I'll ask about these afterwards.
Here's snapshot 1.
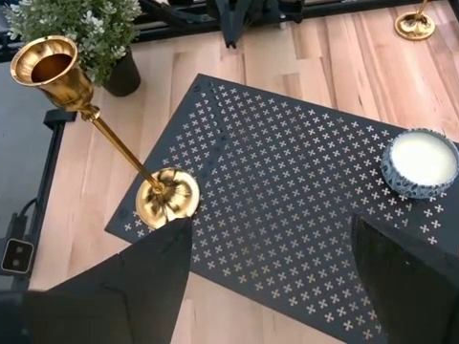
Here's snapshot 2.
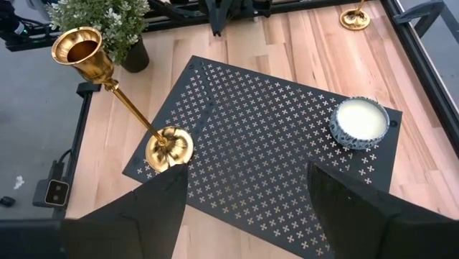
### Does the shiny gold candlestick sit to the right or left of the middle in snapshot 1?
right

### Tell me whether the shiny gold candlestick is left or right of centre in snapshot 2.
right

